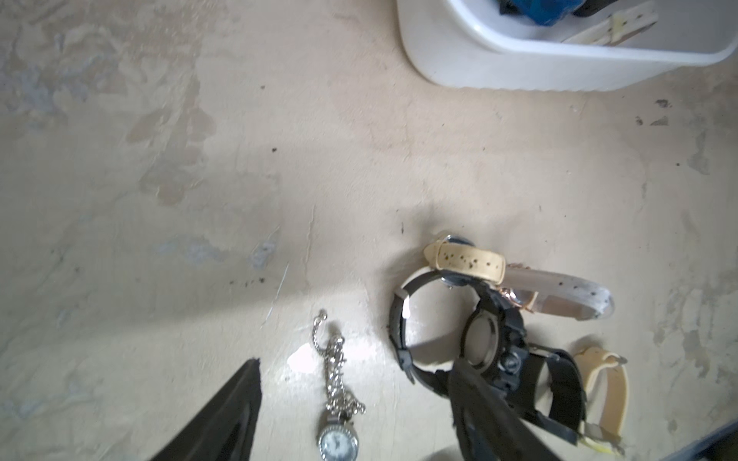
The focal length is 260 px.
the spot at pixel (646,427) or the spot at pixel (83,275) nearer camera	The spot at pixel (83,275)
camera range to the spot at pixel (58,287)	0.140 m
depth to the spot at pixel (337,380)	0.170 m
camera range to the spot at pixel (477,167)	0.198 m
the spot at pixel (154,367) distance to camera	0.149 m
